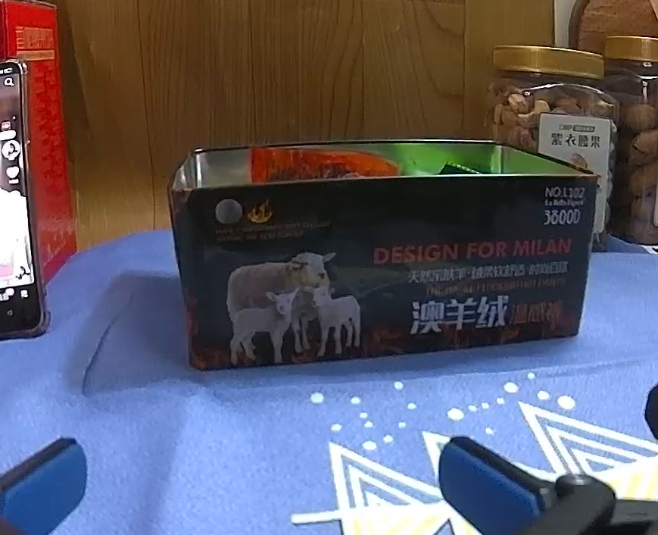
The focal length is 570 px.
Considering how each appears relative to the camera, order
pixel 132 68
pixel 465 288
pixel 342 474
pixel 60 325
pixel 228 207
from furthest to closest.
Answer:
pixel 132 68
pixel 60 325
pixel 465 288
pixel 228 207
pixel 342 474

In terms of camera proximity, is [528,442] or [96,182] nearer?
[528,442]

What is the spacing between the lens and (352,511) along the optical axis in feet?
0.56

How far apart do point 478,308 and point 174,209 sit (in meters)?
0.15

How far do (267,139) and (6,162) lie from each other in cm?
22.5

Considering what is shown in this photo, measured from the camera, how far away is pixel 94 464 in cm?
18.5

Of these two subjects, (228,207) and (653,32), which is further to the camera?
(653,32)

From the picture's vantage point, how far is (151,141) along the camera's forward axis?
0.44 meters

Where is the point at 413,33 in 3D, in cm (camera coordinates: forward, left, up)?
(43.6, -7.3, 19.3)

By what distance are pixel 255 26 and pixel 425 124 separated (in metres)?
0.16

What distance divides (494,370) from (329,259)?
0.295 ft

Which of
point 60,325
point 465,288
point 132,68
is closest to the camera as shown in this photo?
point 465,288

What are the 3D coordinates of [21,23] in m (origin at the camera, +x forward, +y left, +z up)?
(0.297, 0.190, 0.161)

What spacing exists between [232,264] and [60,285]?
167 mm

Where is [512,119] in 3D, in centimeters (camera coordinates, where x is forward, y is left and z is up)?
(39.1, -13.7, 11.0)

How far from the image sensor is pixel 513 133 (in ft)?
1.29

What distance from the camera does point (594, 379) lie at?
235 mm

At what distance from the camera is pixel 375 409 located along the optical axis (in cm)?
22.0

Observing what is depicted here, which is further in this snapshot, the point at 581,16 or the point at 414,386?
the point at 581,16

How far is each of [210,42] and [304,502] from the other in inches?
14.28

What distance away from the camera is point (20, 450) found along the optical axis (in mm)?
186

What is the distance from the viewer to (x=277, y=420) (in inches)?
8.41

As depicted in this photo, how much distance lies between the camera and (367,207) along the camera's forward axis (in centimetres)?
23.7
